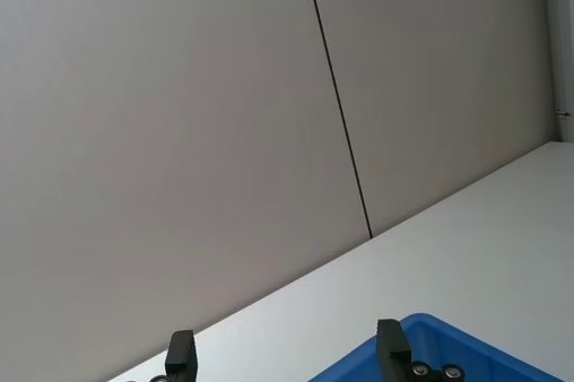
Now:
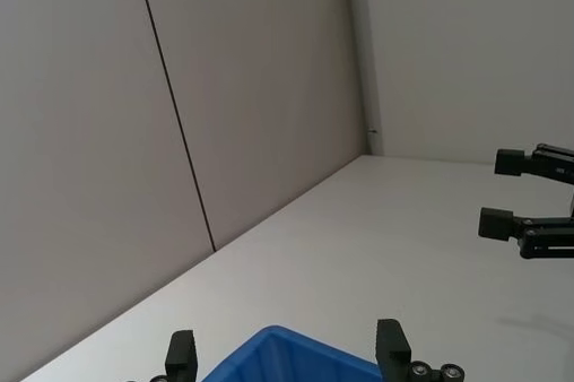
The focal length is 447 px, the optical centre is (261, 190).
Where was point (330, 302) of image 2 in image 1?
[493, 299]
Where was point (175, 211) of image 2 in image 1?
[334, 195]
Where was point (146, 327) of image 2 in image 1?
[301, 301]
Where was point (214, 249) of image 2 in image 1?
[370, 235]
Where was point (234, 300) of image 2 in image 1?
[388, 285]
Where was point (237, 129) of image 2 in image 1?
[401, 114]
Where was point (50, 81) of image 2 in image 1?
[225, 74]
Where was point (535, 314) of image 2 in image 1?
out of view
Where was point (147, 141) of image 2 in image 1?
[309, 127]
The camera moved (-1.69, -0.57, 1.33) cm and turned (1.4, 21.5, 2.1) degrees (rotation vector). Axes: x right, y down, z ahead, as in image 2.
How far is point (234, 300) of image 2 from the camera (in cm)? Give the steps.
Same point in image 1: (388, 285)
Lens distortion: small
With the camera's turn undone = (388, 285) rotated by (-1.4, -21.5, -2.1) degrees = (221, 292)
Parallax in x = 221 - 234 = -13 px
Pixels from centre = 221 - 261 = -40 px
Depth = (focal length * move right - pixels from centre * move ahead) / parallax = (447 * (-1.69) - (-40) * 1.33) / (-13) = (-755.43 - (-53.2)) / (-13) = -702.23 / (-13) = 54.0 cm
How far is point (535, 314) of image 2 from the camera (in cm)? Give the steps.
Same point in image 1: out of view, so can't triangulate
Estimated depth ≈ 42.6 cm
